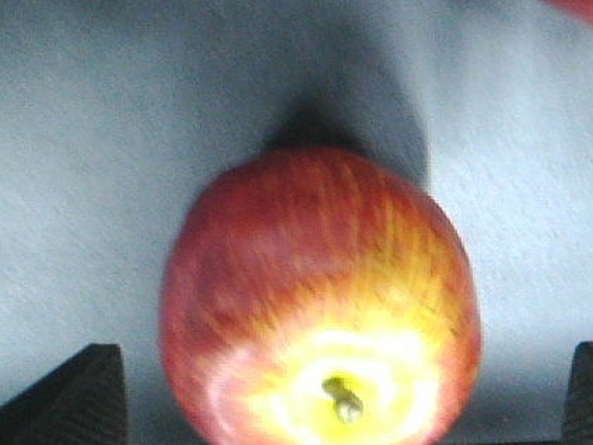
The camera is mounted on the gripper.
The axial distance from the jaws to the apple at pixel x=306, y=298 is 0.020 meters.
